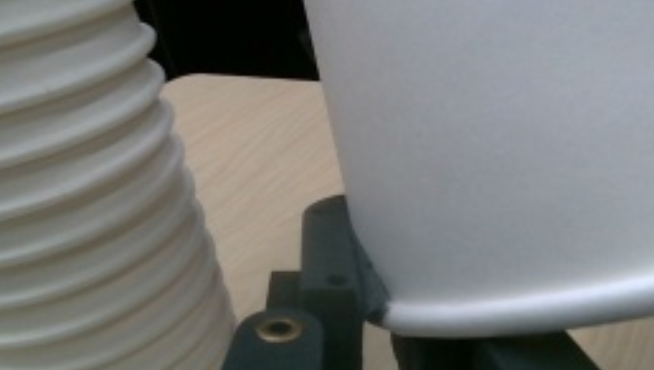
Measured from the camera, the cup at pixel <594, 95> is 2.4 inches away.
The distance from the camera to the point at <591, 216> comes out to 2.5 inches.
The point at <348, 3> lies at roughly 2.9 inches from the camera.
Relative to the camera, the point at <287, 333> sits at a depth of 2.7 inches.
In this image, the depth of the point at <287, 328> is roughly 2.8 inches.
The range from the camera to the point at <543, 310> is 2.7 inches.
